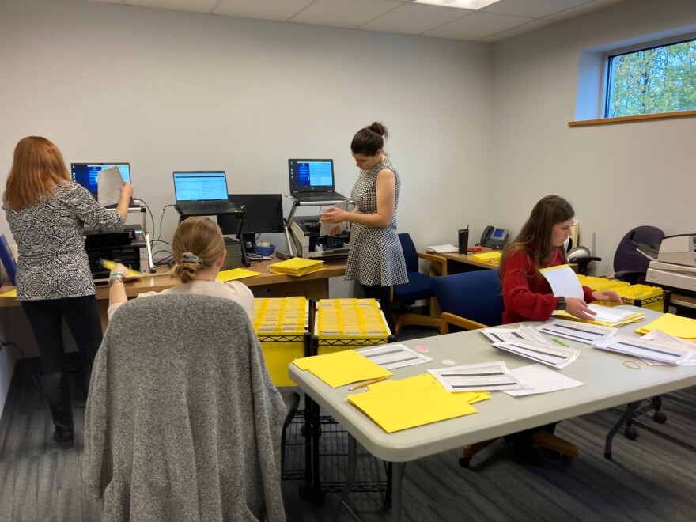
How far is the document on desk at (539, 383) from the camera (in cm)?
154.8
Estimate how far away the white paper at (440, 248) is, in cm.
465.2
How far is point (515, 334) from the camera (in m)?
1.961
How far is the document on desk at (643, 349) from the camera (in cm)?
179.2
